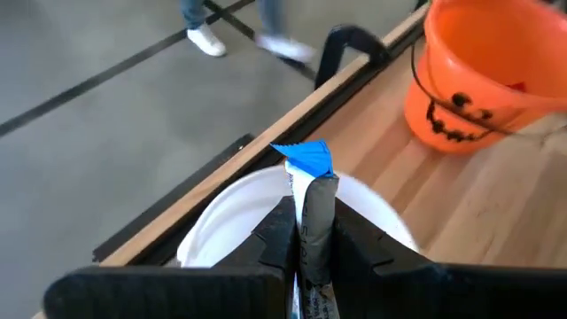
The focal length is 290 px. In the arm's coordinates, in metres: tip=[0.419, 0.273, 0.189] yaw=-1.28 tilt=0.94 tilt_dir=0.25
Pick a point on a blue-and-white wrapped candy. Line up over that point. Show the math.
Blue-and-white wrapped candy: at (307, 164)
Where the gripper would land: (311, 212)
Gap right in the picture ≈ -0.005 m
Gap up in the picture ≈ 0.002 m
Picture right, in the arm's axes = (cos(yaw), sin(yaw)) = (cos(-1.28), sin(-1.28)) = (0.287, -0.958)
Picture up, in the arm's axes = (-sin(yaw), cos(yaw)) = (0.958, 0.287)
Move = gap right · picture right + gap up · picture up = -0.005 · (0.287, -0.958) + 0.002 · (0.958, 0.287) = (0.000, 0.005) m
Goal = tip + move = (0.419, 0.273) + (0.000, 0.005) = (0.419, 0.278) m
Length of the move = √(0.000² + 0.005²) = 0.005 m
Lined up to begin with (within 0.02 m)? 0.005 < 0.02, so yes
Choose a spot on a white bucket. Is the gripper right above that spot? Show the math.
White bucket: at (221, 221)
Where the gripper would land: (311, 212)
Gap right in the picture ≈ -0.050 m
Gap up in the picture ≈ 0.034 m, after correcting for the viewing angle (in raw pixels, the point is below the landing spot)
Picture right, in the arm's axes = (cos(yaw), sin(yaw)) = (cos(-1.28), sin(-1.28)) = (0.287, -0.958)
Picture up, in the arm's axes = (-sin(yaw), cos(yaw)) = (0.958, 0.287)
Move = gap right · picture right + gap up · picture up = -0.050 · (0.287, -0.958) + 0.034 · (0.958, 0.287) = (0.018, 0.058) m
Goal = tip + move = (0.419, 0.273) + (0.018, 0.058) = (0.437, 0.331) m
Length of the move = √(0.018² + 0.058²) = 0.061 m
Lined up (within 0.02 m)? 0.061 ≥ 0.02, so no
